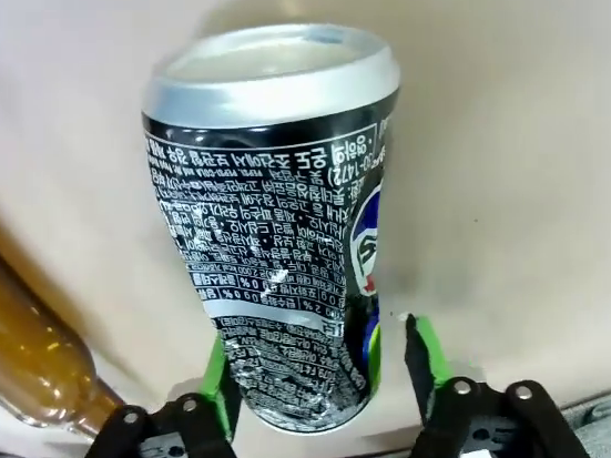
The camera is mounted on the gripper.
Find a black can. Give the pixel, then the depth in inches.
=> 276,230, 3.0 inches
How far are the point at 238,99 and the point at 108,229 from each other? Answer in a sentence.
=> The distance of the point at 238,99 from the point at 108,229 is about 3.5 inches.
